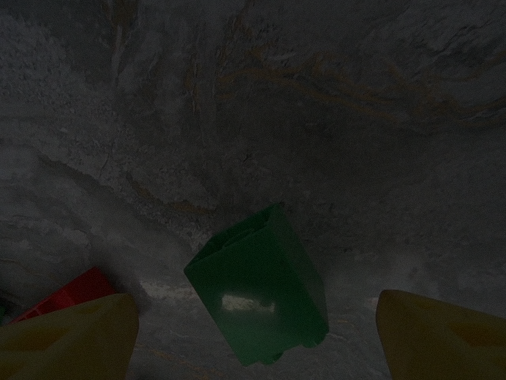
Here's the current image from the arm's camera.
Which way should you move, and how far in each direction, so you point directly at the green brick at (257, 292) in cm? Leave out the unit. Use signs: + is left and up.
+0.0, +0.4
